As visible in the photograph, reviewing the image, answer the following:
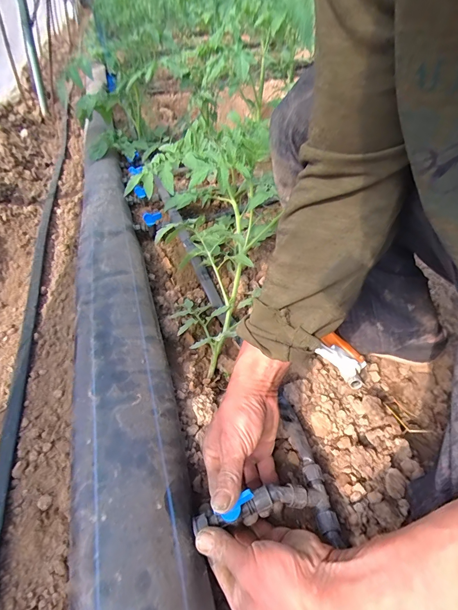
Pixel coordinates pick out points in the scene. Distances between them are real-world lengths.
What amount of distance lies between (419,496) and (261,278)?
1.520ft

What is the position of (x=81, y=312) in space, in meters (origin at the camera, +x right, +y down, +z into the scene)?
(-0.247, 0.012, 0.520)

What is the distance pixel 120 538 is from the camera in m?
0.294

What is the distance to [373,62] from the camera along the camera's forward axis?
206 millimetres

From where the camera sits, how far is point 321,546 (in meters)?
0.283

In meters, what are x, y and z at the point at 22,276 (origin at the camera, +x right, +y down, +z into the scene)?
(-0.466, -0.065, 0.702)

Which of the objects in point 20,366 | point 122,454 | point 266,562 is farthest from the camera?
point 20,366

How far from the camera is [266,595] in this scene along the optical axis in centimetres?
25.5

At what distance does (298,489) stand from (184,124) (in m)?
1.241

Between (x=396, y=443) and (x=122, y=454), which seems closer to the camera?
(x=122, y=454)

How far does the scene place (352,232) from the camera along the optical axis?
0.293 metres

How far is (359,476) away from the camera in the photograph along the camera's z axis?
0.387 meters

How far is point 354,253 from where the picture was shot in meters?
0.298

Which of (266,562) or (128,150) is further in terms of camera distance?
(128,150)

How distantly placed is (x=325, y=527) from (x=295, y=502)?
0.036 metres

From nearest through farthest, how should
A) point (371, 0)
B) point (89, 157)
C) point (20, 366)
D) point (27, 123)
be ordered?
point (371, 0) < point (20, 366) < point (89, 157) < point (27, 123)

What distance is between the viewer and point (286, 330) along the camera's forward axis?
32.9 cm

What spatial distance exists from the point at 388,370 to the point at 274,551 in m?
0.414

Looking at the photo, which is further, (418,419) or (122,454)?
(418,419)

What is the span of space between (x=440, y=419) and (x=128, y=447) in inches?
19.79

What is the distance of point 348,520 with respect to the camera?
349 mm

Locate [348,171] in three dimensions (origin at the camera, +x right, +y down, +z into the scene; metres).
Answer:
(0.103, -0.115, 0.267)

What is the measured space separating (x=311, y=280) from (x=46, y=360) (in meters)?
0.460
